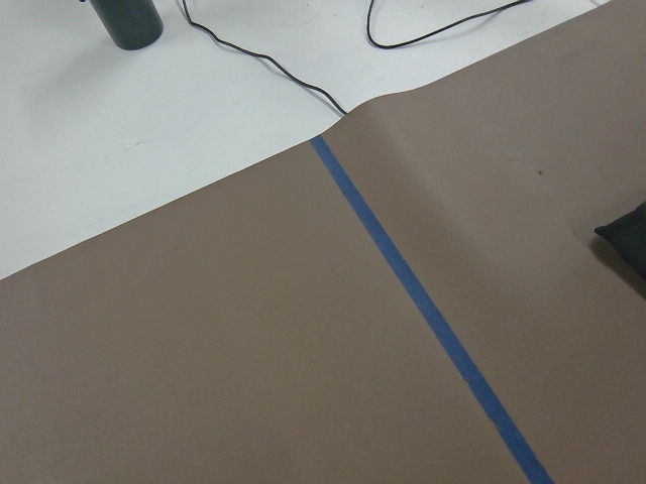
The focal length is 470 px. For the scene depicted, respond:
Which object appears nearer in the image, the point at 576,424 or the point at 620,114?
the point at 576,424

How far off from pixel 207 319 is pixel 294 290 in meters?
0.06

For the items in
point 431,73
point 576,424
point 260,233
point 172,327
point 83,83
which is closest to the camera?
point 576,424

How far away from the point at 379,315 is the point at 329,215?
8.2cm

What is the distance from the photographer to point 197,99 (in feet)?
1.85

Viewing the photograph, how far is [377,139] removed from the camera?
0.35m

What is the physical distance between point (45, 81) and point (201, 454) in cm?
57.7

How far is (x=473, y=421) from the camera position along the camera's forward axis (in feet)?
0.82

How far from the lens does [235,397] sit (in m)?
0.28

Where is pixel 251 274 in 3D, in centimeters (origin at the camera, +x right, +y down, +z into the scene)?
(-4.8, 2.0, 31.5)

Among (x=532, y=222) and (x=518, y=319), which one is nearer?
(x=518, y=319)

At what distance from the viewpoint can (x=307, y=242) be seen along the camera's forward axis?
0.32 metres

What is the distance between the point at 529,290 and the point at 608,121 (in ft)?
0.50

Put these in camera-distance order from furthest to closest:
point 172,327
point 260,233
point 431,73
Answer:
point 431,73 → point 260,233 → point 172,327

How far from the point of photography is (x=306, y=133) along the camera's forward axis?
1.687 feet

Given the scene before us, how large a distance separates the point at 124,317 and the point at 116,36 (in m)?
0.47

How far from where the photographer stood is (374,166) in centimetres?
34.4

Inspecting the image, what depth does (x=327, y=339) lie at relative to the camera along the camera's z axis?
286mm

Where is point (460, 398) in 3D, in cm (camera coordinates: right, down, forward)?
(7.5, 8.5, 25.8)

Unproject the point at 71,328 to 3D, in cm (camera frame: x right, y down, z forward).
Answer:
(-16.9, 5.6, 31.4)

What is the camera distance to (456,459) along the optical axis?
0.24 metres

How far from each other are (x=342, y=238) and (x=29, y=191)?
40.1 centimetres

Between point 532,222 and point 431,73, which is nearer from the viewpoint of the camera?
point 532,222
